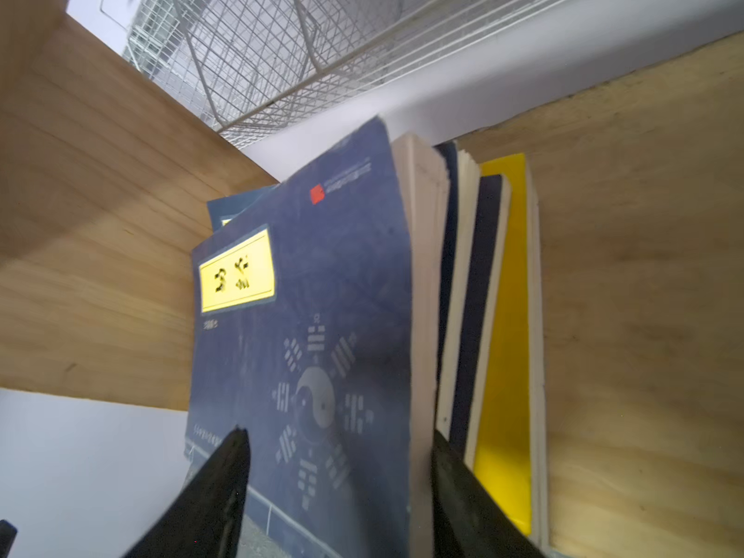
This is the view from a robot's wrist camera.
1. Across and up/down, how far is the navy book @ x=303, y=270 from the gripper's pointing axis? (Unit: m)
Left 0.009 m; up 0.032 m.
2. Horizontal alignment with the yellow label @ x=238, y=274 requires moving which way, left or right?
Left.
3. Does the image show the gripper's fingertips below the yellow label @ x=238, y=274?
Yes.
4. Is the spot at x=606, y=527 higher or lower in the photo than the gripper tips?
Lower.
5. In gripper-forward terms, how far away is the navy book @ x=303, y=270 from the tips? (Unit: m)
0.047 m.
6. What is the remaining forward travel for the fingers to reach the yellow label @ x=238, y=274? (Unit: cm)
8.8 cm.
